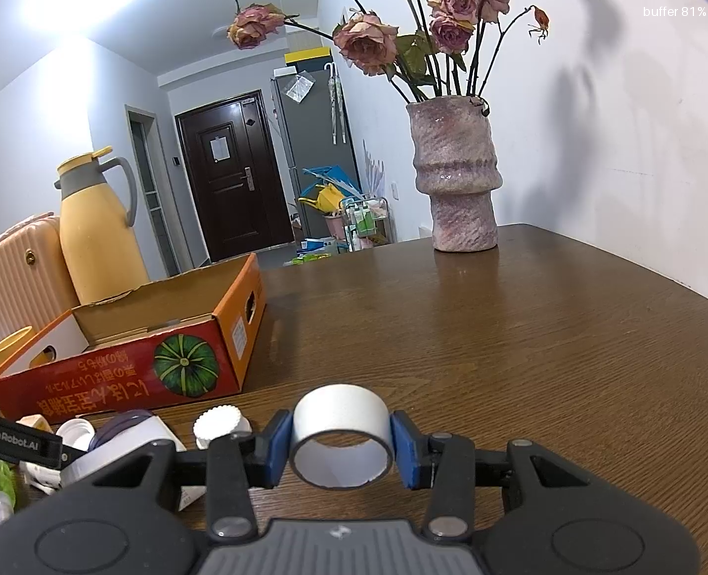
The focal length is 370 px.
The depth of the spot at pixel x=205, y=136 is 424.4 cm.
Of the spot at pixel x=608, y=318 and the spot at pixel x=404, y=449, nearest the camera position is the spot at pixel x=404, y=449.
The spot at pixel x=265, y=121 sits 429.9 cm from the camera.
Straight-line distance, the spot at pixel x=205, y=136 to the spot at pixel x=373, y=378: 486.9 cm.
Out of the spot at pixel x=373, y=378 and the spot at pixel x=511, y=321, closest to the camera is the spot at pixel x=373, y=378.
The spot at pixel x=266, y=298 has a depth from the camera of 51.8 cm.
